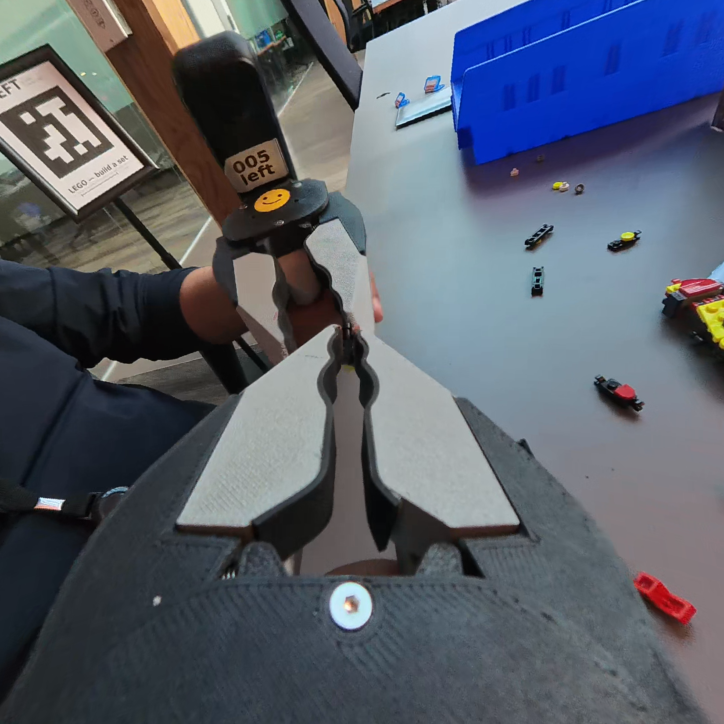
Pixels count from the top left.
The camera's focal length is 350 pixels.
**Work out how much farther the spot at column 70, row 41 lies from the camera than the spot at column 593, row 707 does.**
Around 276.9 cm

**Can you tell how far the spot at column 464, row 463 is from the camera?**
Around 7.8 cm

**How far does the camera sit from the spot at column 437, row 452?**
Around 8.0 cm

**Find the depth of the spot at column 323, row 100.**
Around 468.6 cm

